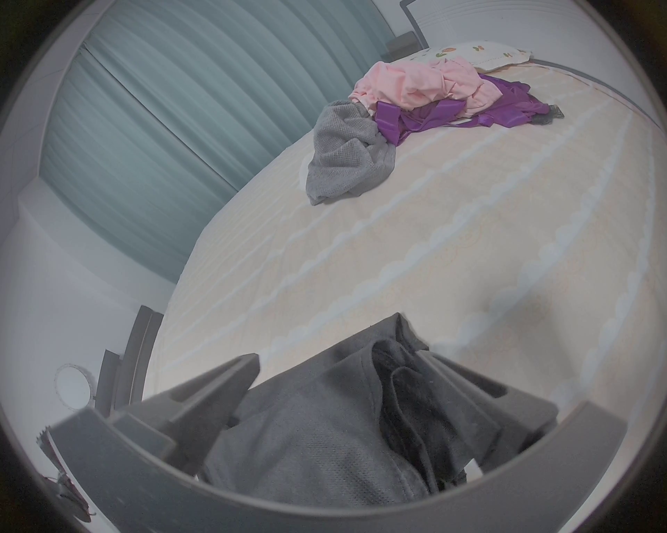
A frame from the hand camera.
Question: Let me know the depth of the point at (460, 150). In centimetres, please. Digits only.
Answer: 18.1

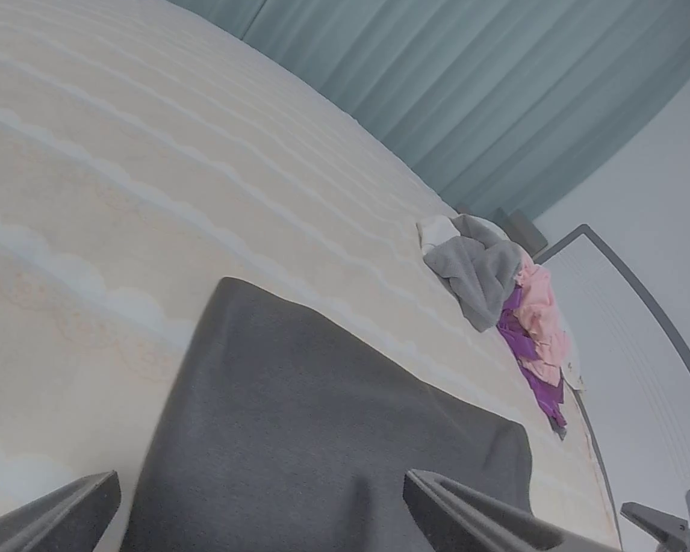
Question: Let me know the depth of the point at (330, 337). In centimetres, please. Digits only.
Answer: 16.9

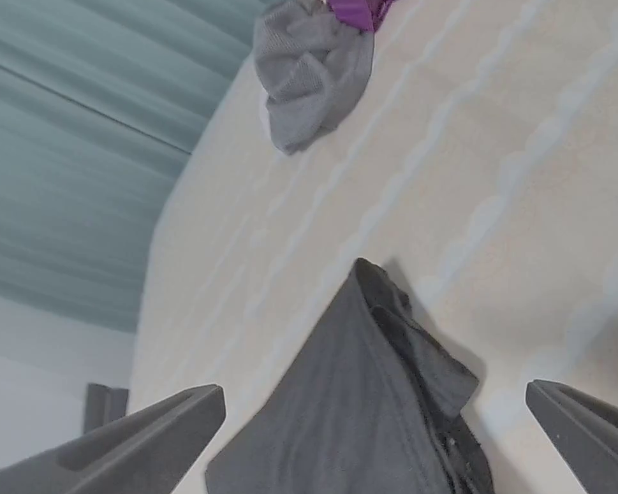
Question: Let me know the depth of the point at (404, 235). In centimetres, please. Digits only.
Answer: 20.7

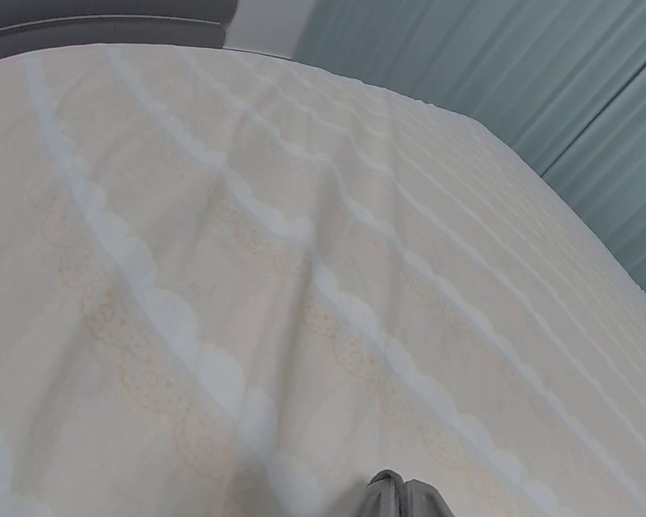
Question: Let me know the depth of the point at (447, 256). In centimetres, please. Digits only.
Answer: 22.9

